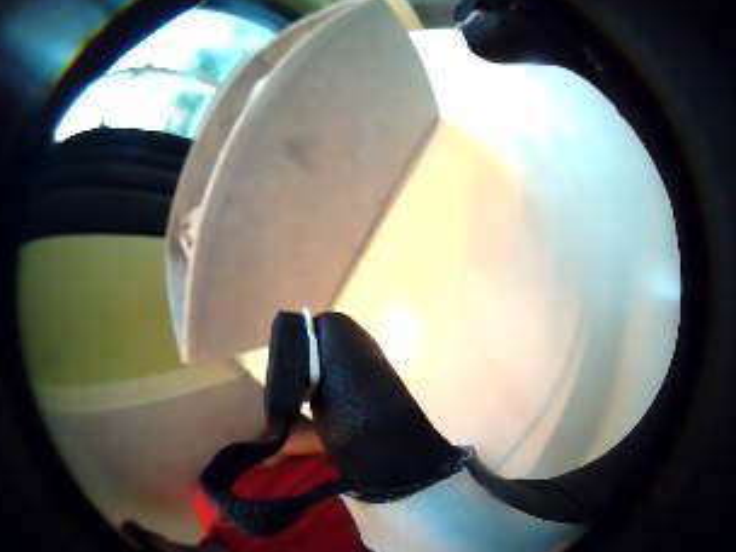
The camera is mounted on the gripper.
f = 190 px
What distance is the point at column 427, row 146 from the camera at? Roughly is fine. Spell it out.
one hundred seventy-four millimetres
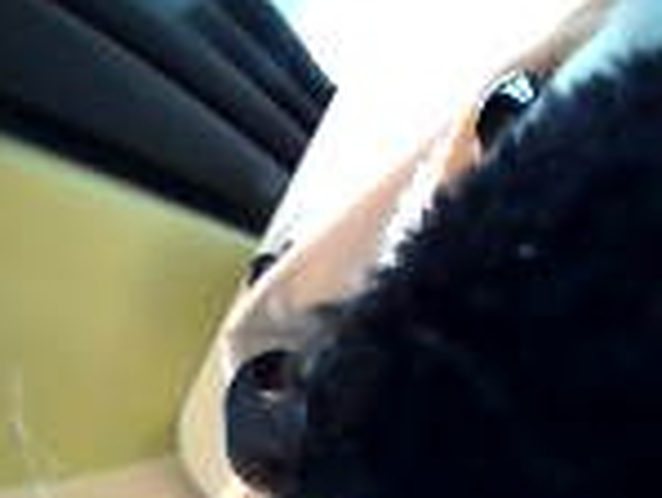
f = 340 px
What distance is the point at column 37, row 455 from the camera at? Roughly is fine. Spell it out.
two hundred forty-two millimetres
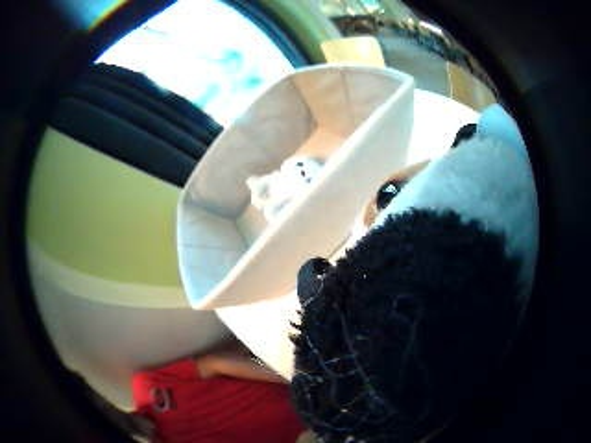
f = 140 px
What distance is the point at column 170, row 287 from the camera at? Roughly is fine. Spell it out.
three hundred ninety-seven millimetres
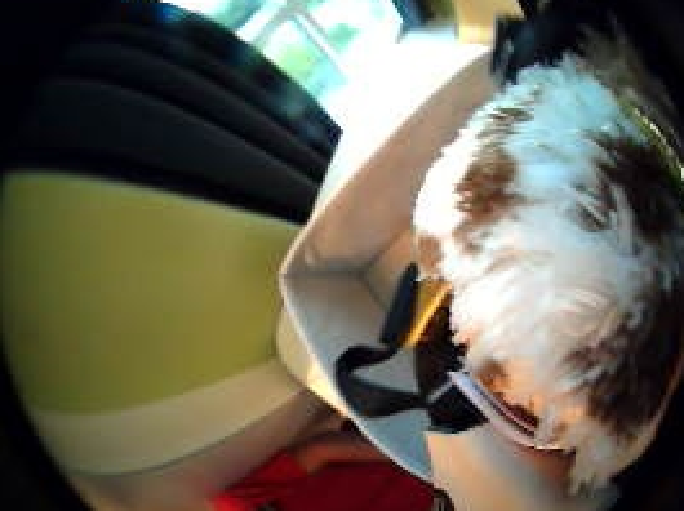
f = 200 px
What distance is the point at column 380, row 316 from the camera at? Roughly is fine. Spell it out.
two hundred eighty-one millimetres
